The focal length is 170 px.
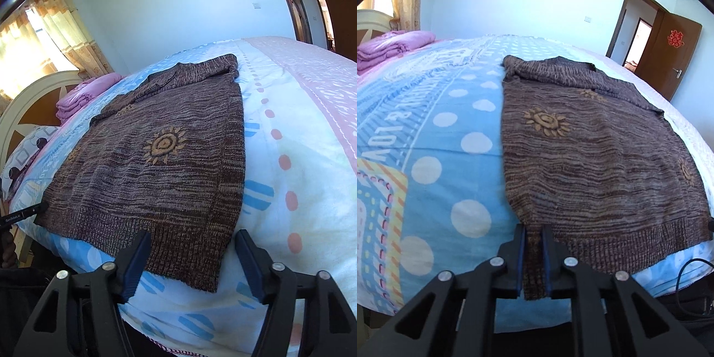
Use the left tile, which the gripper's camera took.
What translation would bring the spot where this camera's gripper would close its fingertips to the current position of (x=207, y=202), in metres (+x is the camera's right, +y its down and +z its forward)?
(0.011, -0.025, 0.002)

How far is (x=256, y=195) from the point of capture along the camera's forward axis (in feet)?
0.38

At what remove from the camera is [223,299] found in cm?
8.9

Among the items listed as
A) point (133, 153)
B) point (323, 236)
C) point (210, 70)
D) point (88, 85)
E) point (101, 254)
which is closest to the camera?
point (323, 236)

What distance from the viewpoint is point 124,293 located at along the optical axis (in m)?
0.06

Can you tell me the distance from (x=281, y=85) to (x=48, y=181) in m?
0.52

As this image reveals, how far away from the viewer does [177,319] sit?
9.5 centimetres

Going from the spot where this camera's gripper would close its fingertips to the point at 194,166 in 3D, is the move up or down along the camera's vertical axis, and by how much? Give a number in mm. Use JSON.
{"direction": "up", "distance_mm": 56}

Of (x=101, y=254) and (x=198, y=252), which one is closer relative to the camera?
(x=198, y=252)

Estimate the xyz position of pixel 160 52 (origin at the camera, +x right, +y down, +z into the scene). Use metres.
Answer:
(-0.298, -1.783, 1.899)

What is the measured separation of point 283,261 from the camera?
3.22 inches

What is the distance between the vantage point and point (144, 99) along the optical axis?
1.138ft

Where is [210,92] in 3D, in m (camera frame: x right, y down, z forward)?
(0.047, -0.134, 0.235)

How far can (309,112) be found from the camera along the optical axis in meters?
0.13

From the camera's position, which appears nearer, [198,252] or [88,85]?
[198,252]

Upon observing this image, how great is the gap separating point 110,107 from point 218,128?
41.3 cm

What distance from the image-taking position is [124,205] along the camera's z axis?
164 mm

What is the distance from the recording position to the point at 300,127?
126 millimetres

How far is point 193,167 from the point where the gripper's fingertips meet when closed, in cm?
6.0

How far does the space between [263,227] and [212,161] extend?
2.82 inches

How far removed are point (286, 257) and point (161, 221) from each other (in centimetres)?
10.0

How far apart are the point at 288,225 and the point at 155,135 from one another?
174 mm

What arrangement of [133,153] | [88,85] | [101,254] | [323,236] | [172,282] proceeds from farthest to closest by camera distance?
[88,85], [133,153], [101,254], [172,282], [323,236]

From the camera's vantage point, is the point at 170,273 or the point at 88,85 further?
the point at 88,85

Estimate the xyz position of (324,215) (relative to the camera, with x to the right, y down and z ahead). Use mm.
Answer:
(99, 23, 80)

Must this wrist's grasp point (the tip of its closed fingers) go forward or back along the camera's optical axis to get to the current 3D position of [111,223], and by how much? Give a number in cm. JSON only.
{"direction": "forward", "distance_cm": 3.4}

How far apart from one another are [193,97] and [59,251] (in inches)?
13.12
